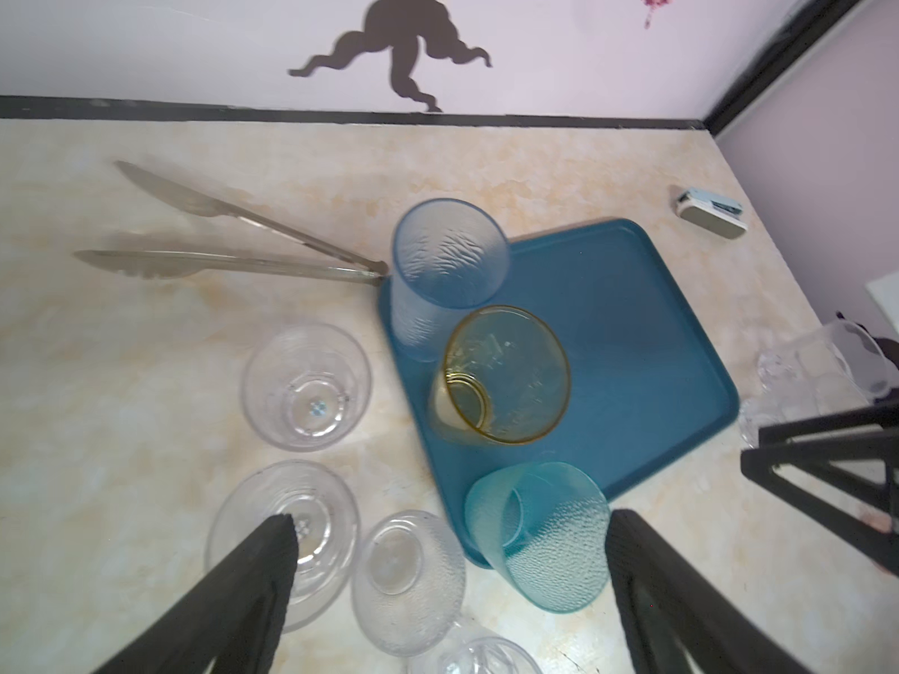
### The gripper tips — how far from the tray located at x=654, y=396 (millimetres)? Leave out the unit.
408

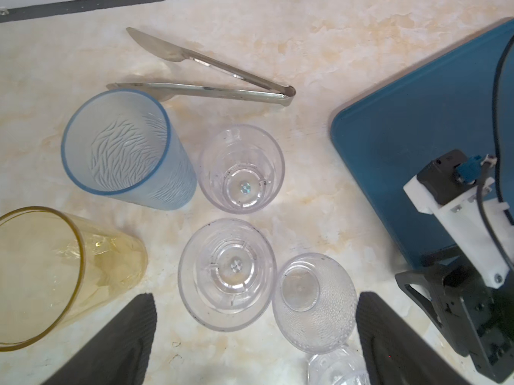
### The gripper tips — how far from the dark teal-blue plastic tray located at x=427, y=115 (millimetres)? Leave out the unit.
364

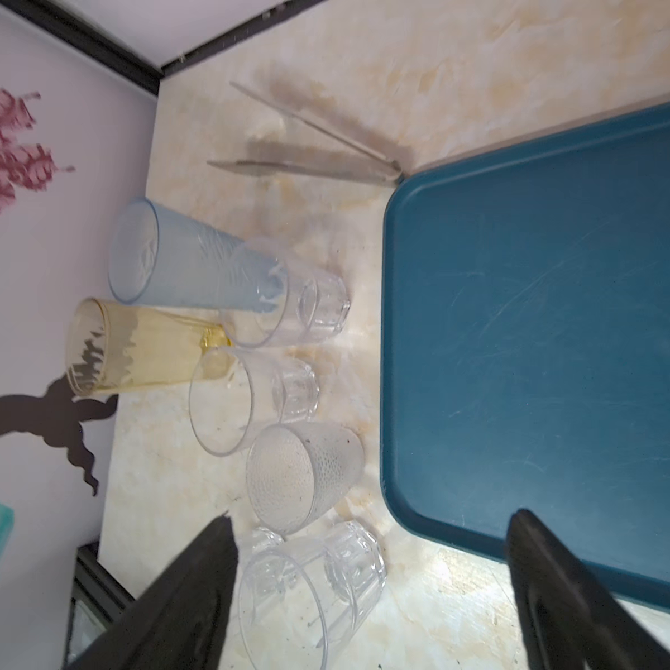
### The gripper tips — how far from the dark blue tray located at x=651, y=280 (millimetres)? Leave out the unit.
229

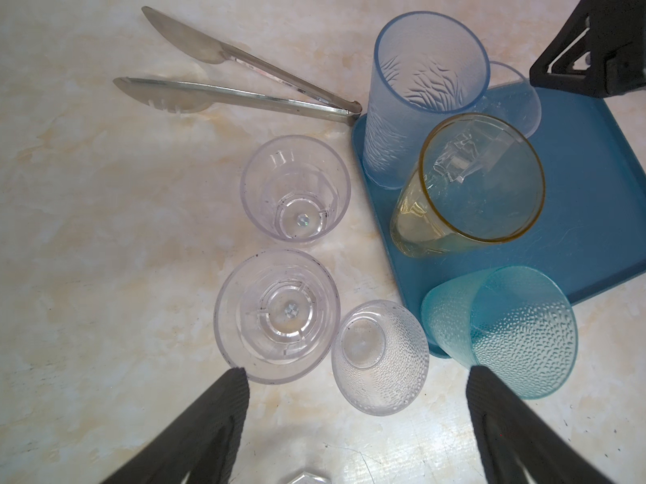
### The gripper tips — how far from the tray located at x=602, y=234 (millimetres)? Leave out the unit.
405

